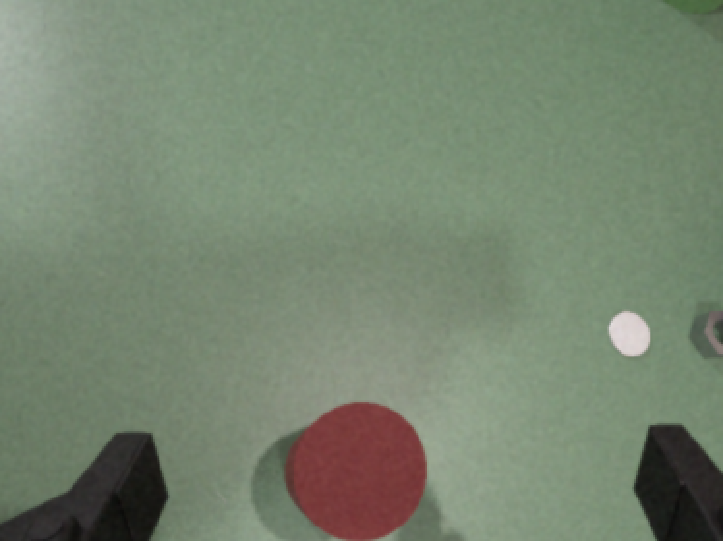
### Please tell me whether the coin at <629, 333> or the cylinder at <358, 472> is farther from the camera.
the coin

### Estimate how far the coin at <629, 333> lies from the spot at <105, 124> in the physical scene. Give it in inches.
9.0in

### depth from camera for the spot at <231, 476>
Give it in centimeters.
20.8cm

